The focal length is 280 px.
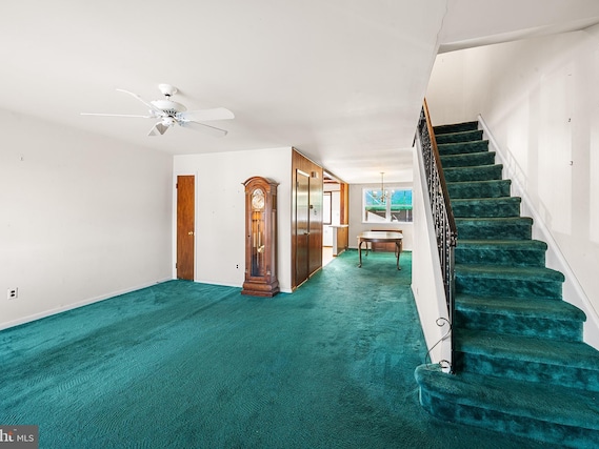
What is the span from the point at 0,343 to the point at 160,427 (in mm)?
2392

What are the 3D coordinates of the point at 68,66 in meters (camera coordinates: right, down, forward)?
(-1.76, -1.21, 2.13)

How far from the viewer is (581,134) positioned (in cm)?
202

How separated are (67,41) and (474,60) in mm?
5157

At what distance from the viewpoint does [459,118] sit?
15.6ft

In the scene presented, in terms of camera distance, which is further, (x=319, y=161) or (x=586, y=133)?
(x=319, y=161)

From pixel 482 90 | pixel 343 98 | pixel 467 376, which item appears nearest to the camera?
pixel 467 376

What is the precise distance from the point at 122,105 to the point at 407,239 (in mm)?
8512

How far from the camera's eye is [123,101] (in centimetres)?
276

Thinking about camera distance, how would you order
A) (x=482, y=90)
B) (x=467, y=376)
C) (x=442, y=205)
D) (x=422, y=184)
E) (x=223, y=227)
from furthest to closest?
(x=223, y=227)
(x=482, y=90)
(x=422, y=184)
(x=442, y=205)
(x=467, y=376)

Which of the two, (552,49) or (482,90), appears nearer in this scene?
(552,49)

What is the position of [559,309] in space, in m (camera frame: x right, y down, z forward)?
(1.89, 0.62, 1.99)

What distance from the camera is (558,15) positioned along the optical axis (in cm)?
176

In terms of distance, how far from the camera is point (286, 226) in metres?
4.66

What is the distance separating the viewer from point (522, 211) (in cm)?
284

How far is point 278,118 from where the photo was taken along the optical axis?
3219 mm

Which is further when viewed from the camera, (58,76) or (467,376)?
(58,76)

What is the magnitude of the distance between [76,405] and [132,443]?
0.64m

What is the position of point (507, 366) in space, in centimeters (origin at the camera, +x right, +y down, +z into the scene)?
(140, 96, 185)

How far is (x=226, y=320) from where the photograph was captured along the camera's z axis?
11.1ft

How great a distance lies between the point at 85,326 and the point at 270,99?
3.26 m

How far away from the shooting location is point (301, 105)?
286cm

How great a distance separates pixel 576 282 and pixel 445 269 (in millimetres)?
981
